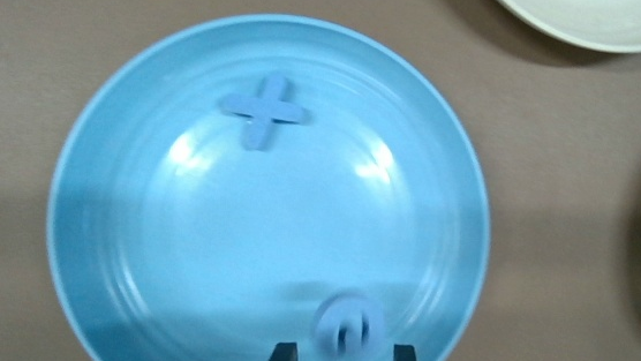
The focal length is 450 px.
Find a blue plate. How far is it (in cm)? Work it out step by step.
Location: (128, 313)
Endpoints: (55, 167), (483, 277)
Apparent size = √((483 - 55)² + (277 - 167)²) = 442 px
Real size ≈ 19.7 cm
Distance = focal length × real size / apparent size = 450 × 19.7 / 442 = 20.1 cm
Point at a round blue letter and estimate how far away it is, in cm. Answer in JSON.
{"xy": [348, 326], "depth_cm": 22.9}
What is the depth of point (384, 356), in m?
0.23
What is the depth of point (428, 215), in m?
0.23
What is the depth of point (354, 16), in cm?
22.4
